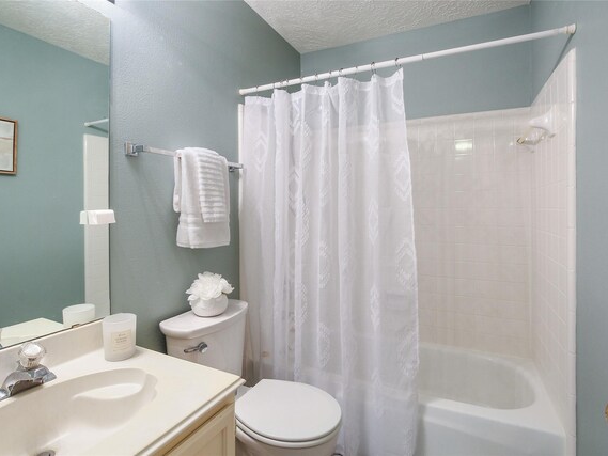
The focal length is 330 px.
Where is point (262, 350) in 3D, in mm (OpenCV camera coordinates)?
(-228, 670, 1781)

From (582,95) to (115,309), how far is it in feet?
6.07

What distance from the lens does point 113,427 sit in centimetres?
90

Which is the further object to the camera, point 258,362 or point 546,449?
point 258,362

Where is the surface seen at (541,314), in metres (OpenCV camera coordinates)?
(1.26, 0.46, 1.76)

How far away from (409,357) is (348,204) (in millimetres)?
729

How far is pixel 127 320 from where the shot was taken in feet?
3.57

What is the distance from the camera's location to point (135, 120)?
127 centimetres

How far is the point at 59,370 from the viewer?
982mm

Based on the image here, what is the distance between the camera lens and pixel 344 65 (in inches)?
95.1

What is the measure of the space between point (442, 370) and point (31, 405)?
2.12m

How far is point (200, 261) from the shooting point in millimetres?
1596

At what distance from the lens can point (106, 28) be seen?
1.15 m

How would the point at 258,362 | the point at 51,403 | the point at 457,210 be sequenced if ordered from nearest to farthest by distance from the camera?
the point at 51,403 → the point at 258,362 → the point at 457,210

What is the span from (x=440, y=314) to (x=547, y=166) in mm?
1090

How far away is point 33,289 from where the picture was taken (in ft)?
3.22

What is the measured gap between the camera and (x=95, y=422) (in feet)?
2.97

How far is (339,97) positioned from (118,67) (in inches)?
36.1

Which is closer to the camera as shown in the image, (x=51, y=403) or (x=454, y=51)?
(x=51, y=403)

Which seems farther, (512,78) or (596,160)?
(512,78)

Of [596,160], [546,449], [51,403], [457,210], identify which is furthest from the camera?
[457,210]

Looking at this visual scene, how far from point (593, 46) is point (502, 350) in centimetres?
169

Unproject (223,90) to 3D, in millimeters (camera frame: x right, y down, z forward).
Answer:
(-429, -737, 1743)
